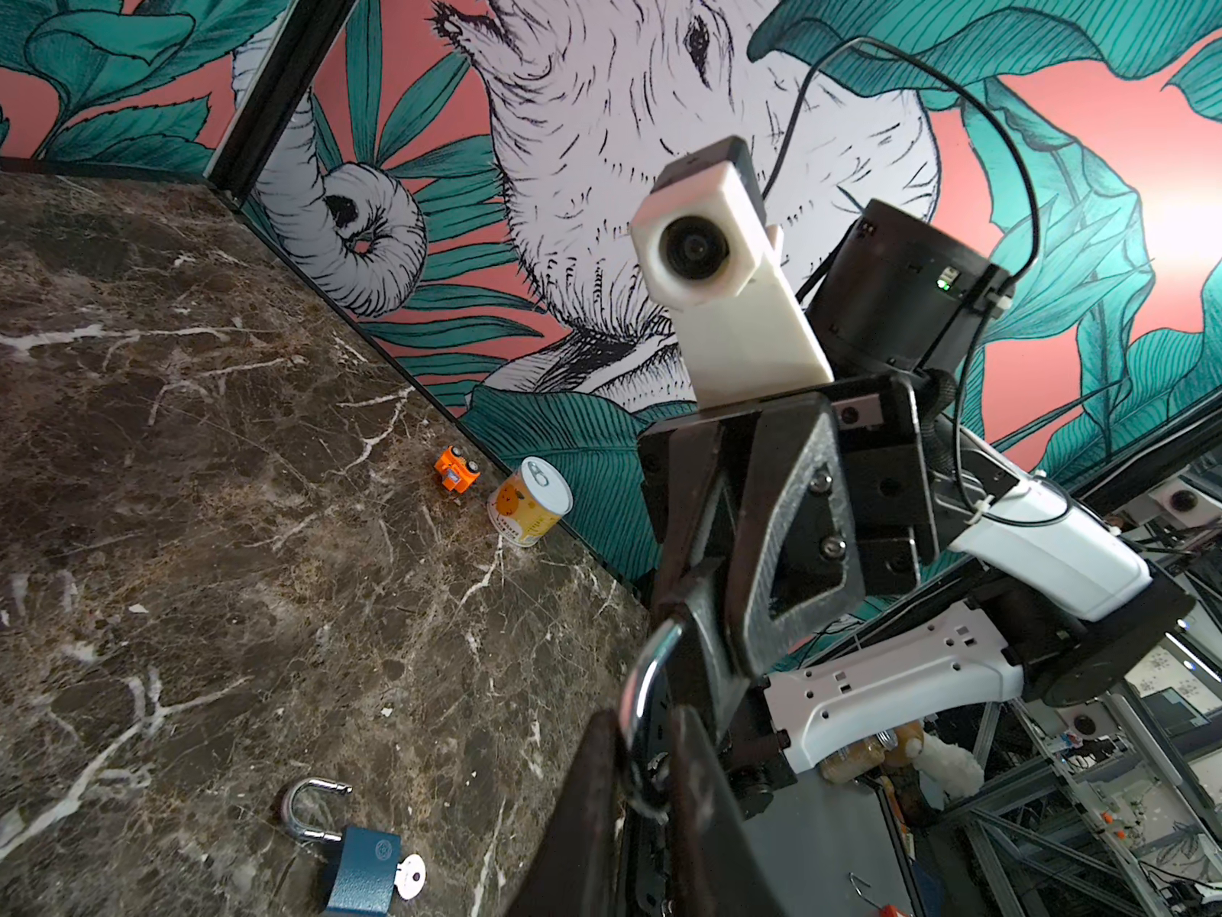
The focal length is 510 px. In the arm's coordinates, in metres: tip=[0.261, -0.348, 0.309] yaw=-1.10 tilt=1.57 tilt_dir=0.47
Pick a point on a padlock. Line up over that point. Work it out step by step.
Padlock: pixel (637, 698)
Going straight down, the gripper lands: below the picture
Offset right in the picture: about -0.005 m
Offset up in the picture: about 0.000 m
Picture right, in the arm's axes = (cos(yaw), sin(yaw)) = (cos(-1.10), sin(-1.10)) = (0.454, -0.891)
Picture up, in the arm's axes = (-sin(yaw), cos(yaw)) = (0.891, 0.454)
Move = offset right * picture right + offset up * picture up = -0.005 * (0.454, -0.891) + 0.000 * (0.891, 0.454) = (-0.002, 0.004) m
Target = tip + move = (0.261, -0.348) + (-0.002, 0.004) = (0.259, -0.344) m
Distance to move = sqrt((-0.002)^2 + 0.004^2) = 0.004 m
Lined up before moving (within 0.02 m)? 0.004 < 0.02, so yes
